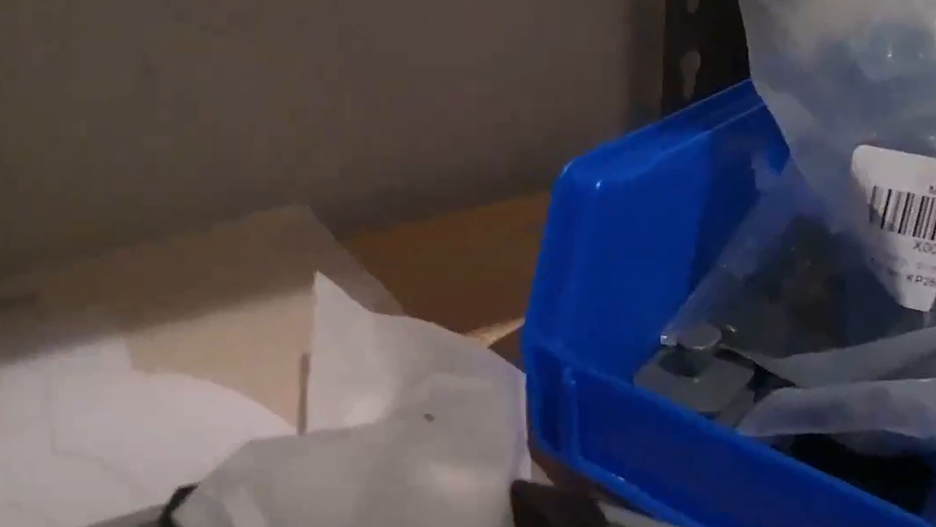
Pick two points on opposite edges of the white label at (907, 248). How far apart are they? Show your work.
Actual span ≈ 3.0 cm
Edges: (897, 302), (925, 156)
Span in pixels = √((925 − 897)² + (302 − 156)²) = 149 px
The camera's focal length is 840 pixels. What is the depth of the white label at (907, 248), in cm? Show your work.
Depth = focal length × actual span ÷ span in pixels = 840 × 3.0 ÷ 149 = 16.9 cm
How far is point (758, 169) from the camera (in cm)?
22.6
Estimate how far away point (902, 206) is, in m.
0.16
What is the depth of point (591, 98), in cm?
36.9
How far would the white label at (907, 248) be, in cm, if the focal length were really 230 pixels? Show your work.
Depth = focal length × actual span ÷ span in pixels = 230 × 3.0 ÷ 149 = 4.6 cm
